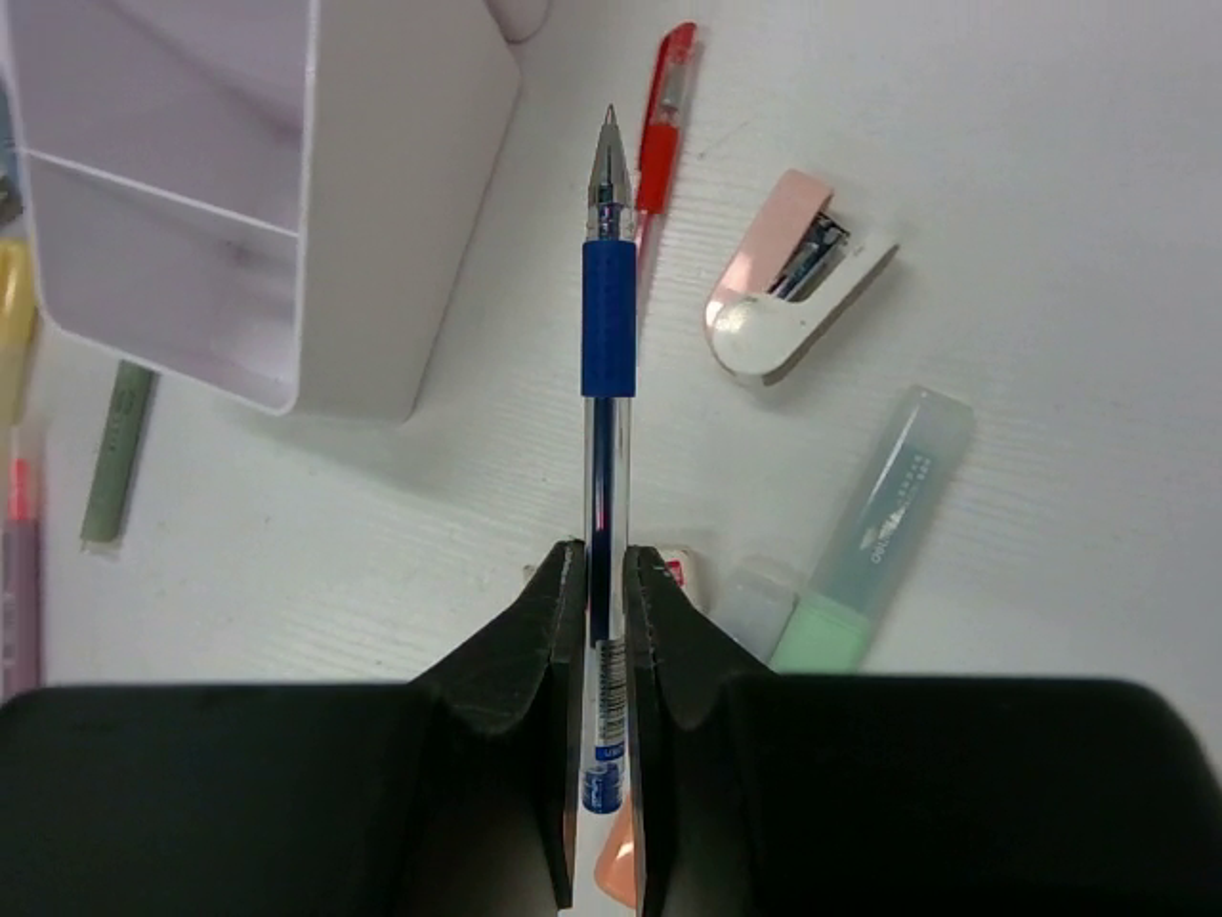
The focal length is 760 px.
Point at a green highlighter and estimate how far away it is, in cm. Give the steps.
Position in the image: (825, 639)
Edges: (839, 522), (911, 558)
Size in pixels = √((911 − 839)² + (558 − 522)²) = 80 px
Actual size ≈ 2.4 cm
Depth = focal length × actual size / size in pixels = 760 × 2.4 / 80 = 22.8 cm
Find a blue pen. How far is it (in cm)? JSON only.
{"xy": [608, 253], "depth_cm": 14.1}
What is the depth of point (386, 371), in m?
0.25
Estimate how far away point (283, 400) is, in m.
0.23
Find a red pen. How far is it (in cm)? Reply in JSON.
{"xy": [673, 71], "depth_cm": 25.7}
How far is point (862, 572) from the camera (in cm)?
23.2
